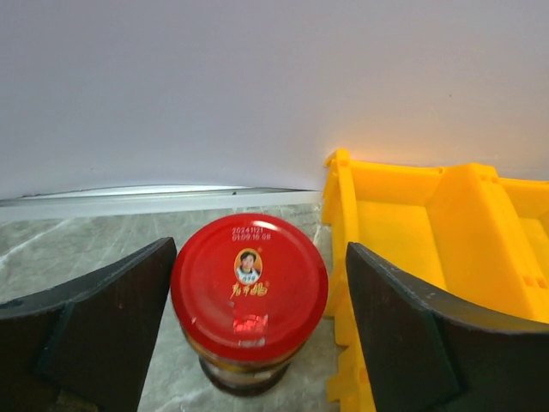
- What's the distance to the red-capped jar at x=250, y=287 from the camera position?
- 0.123 meters
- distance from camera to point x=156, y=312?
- 0.109 meters
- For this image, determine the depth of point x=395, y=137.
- 0.307 meters
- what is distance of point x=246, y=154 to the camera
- 0.303 meters
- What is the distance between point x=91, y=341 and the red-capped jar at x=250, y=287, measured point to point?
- 0.062 meters
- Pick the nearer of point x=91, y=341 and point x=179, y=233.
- Point x=91, y=341
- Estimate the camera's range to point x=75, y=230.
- 0.294 meters
